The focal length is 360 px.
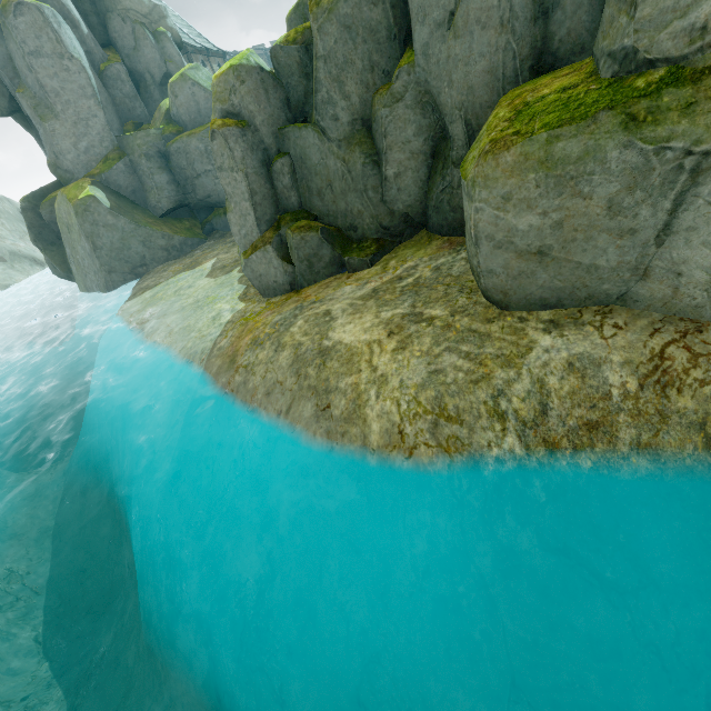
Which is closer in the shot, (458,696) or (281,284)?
(458,696)

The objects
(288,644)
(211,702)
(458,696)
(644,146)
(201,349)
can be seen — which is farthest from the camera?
(201,349)

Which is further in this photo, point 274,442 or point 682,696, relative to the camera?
point 274,442

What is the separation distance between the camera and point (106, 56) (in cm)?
2366

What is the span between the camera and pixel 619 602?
181 inches

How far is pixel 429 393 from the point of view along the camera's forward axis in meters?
5.56

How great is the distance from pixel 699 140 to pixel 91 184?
1057 inches

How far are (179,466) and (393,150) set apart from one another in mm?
9088

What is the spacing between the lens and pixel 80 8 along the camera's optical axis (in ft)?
77.0

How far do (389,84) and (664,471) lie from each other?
8.43 metres

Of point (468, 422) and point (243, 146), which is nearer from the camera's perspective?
point (468, 422)

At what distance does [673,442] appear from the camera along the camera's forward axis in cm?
445

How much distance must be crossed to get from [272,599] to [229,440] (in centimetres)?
328

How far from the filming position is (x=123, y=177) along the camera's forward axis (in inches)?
873

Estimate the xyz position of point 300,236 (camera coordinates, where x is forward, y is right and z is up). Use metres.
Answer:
(9.67, -1.50, 3.25)

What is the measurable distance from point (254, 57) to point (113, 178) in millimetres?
17891

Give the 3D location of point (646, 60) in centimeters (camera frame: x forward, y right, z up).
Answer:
(412, 336, 342)

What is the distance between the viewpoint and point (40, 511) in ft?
48.1

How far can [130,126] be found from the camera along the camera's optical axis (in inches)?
931

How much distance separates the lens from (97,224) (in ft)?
67.4

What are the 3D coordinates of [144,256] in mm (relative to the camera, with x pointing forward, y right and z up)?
(21953, -13000, 6140)

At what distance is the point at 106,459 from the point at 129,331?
16.8 feet

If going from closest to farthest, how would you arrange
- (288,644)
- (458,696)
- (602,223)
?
(602,223), (458,696), (288,644)
